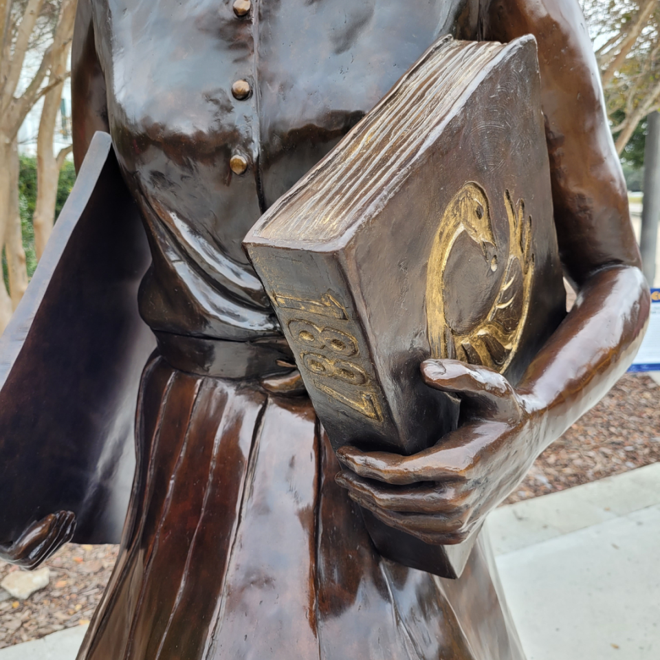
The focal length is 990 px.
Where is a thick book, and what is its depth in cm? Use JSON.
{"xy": [417, 255], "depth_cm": 73.0}
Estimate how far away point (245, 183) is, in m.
0.869
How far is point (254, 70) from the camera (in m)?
0.859
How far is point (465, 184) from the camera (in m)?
0.772
